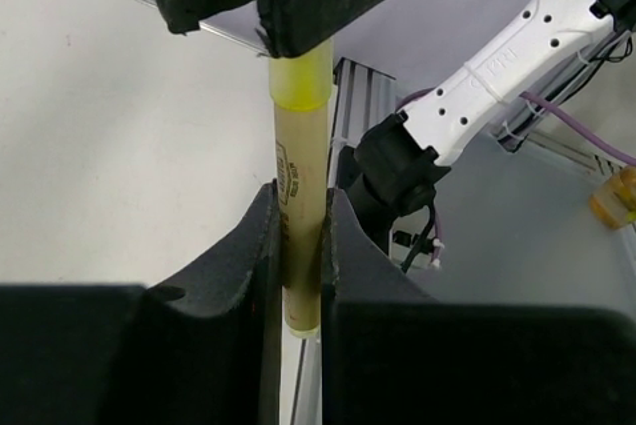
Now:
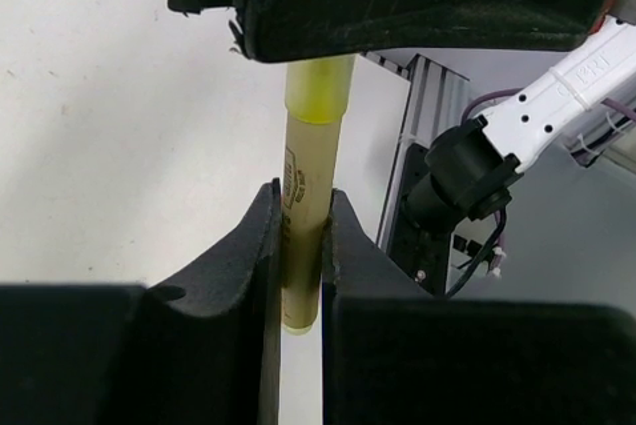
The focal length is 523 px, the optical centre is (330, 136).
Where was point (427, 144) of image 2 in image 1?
[357, 144]
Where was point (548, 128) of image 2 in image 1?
[464, 120]
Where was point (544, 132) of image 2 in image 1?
[460, 124]
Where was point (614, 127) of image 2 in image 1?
[534, 112]
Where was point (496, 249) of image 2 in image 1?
[435, 241]
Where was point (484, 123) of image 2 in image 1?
[405, 117]
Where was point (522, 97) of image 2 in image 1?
[439, 92]
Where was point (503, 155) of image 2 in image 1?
[423, 147]
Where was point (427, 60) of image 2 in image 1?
[353, 63]
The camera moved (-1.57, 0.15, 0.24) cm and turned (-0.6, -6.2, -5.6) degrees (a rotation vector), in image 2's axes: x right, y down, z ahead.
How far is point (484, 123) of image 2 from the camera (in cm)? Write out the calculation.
Match in image 1: (405, 117)
Lens distortion: small
Corrected for the turn = (405, 117) rotated by (0.6, 6.2, 5.6) degrees = (466, 121)
Shift in x = 466 - 484 = -18 px
Pixels from centre = 466 - 330 = 136 px
Depth = (focal length × move right - pixels from centre × move ahead) / shift = (523 × (-1.57) - 136 × 0.24) / (-18) = (-821.11 - 32.64) / (-18) = -853.75 / (-18) = 47.4 cm
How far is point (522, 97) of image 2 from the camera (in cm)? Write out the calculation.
Match in image 1: (439, 92)
Lens distortion: small
Corrected for the turn = (439, 92) rotated by (0.6, 6.2, 5.6) degrees = (504, 99)
Shift in x = 504 - 522 = -18 px
Pixels from centre = 504 - 330 = 174 px
Depth = (focal length × move right - pixels from centre × move ahead) / shift = (523 × (-1.57) - 174 × 0.24) / (-18) = (-821.11 - 41.76) / (-18) = -862.87 / (-18) = 47.9 cm
